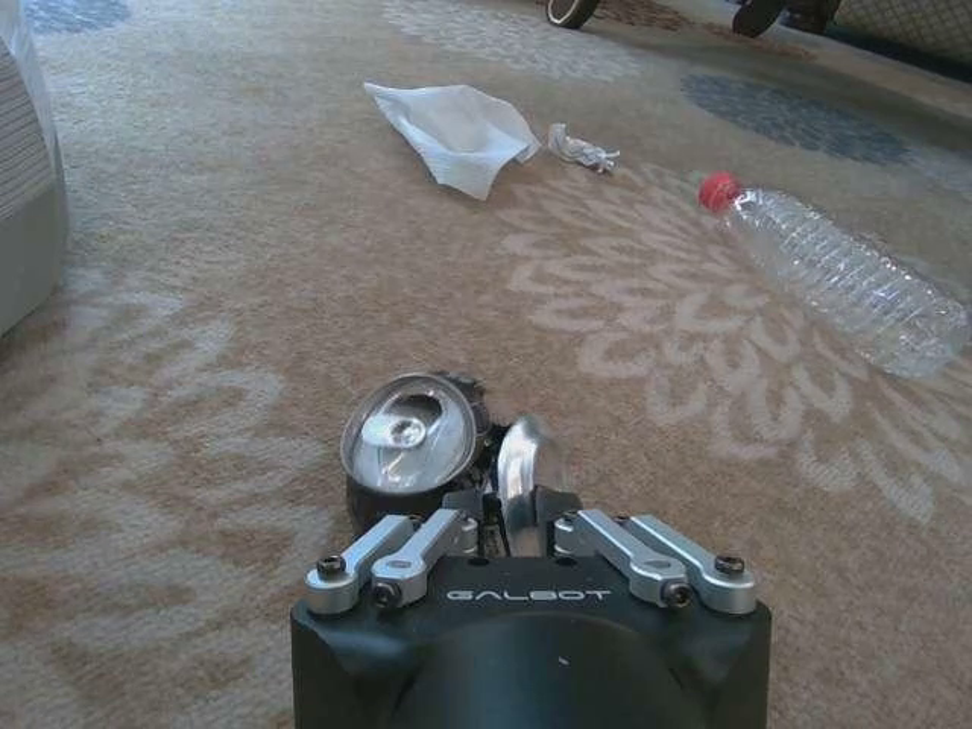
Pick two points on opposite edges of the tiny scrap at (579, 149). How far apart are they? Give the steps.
Real size ≈ 7.3 cm
Opposite edges: (548, 133), (613, 167)
Size in pixels = sqrt((613 - 548)^2 + (167 - 133)^2) = 73 px
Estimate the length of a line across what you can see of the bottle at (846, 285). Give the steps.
Real size ≈ 23.6 cm
Opposite edges: (701, 184), (949, 357)
Size in pixels = sqrt((949 - 701)^2 + (357 - 184)^2) = 302 px
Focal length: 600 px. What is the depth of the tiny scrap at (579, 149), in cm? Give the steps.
Depth = focal length * real size / size in pixels = 600 * 7.3 / 73 = 60.0 cm
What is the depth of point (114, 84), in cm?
54.3
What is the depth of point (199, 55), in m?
0.644
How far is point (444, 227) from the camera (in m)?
0.447
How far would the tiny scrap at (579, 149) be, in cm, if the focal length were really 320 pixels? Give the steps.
Depth = focal length * real size / size in pixels = 320 * 7.3 / 73 = 32.0 cm
